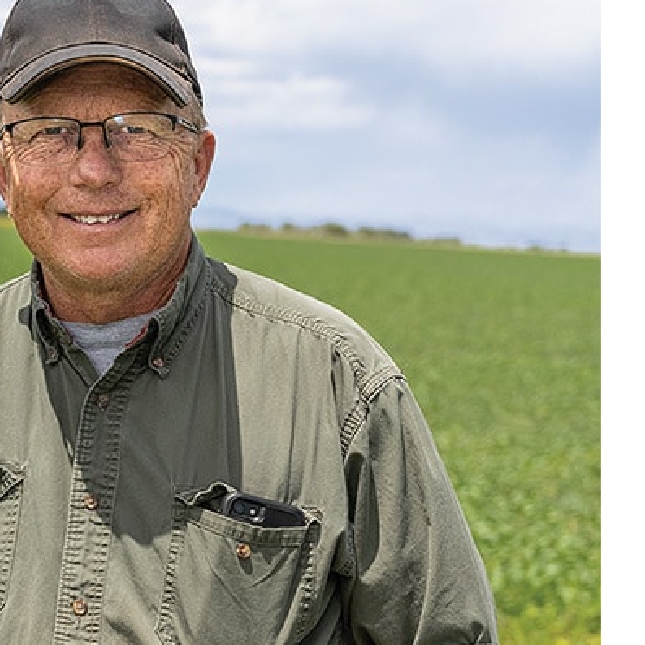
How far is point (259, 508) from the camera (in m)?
2.029
